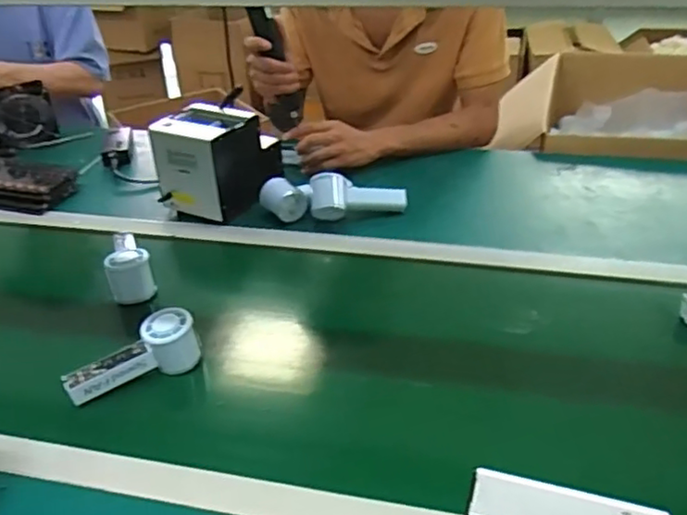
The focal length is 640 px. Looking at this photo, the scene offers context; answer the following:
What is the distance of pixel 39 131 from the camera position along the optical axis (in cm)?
130.6

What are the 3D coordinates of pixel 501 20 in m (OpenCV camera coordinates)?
(0.289, -0.433, 1.177)

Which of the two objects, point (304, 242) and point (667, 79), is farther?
point (667, 79)

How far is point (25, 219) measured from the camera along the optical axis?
108.7 cm

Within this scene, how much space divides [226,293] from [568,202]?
23.52 inches

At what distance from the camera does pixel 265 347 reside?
2.095m

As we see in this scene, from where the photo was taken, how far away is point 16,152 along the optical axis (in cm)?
126.8

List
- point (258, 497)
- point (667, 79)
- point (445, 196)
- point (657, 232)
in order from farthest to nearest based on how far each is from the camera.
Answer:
point (667, 79) → point (445, 196) → point (657, 232) → point (258, 497)

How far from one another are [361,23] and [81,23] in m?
0.641

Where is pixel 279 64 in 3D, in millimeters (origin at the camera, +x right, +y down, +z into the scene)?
(-106, -319, 1063)

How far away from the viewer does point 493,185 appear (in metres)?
1.074

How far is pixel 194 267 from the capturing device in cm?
111.3

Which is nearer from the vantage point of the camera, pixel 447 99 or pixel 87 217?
pixel 87 217

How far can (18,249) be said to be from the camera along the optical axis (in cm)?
156.2

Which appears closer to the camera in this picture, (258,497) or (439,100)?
(258,497)

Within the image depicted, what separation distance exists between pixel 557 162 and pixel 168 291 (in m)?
0.737

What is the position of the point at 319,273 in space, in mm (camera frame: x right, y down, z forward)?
(-46, 31, 1241)

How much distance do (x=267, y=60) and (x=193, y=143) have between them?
203mm

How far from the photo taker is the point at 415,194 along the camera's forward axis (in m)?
1.050

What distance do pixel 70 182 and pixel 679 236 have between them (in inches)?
38.96

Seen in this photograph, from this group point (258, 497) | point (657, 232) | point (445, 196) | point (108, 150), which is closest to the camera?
point (258, 497)

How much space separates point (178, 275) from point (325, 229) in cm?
29.6

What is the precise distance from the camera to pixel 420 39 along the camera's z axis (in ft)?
4.048
